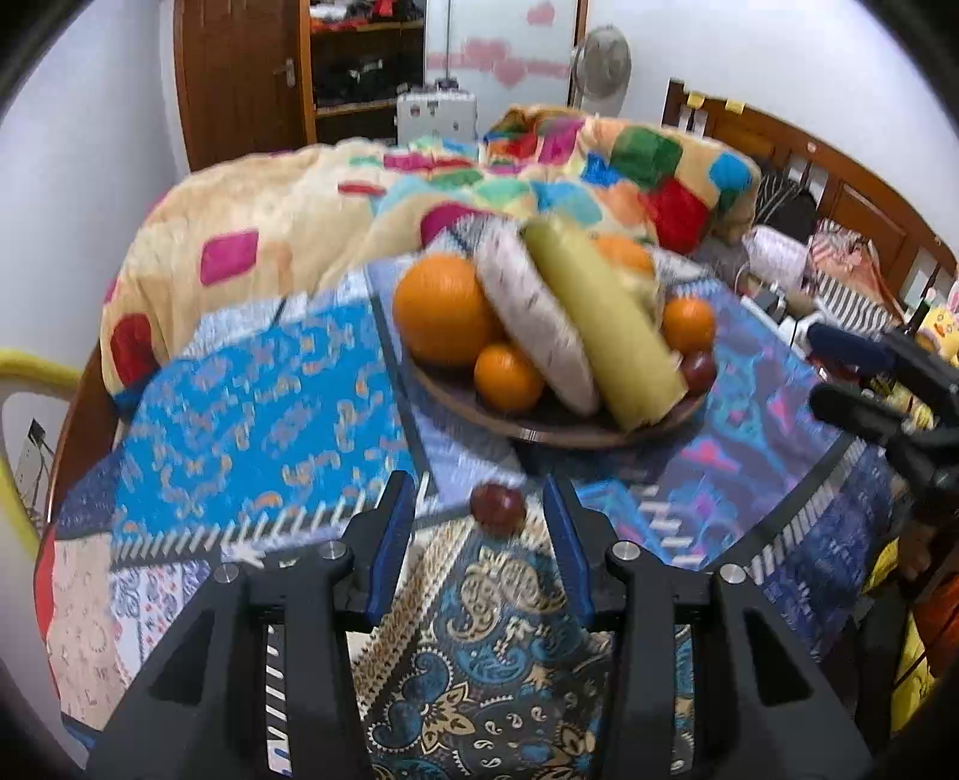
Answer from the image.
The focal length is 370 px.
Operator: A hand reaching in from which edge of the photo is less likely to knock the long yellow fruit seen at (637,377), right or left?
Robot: Left.
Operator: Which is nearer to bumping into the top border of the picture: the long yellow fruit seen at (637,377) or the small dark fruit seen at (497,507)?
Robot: The long yellow fruit.
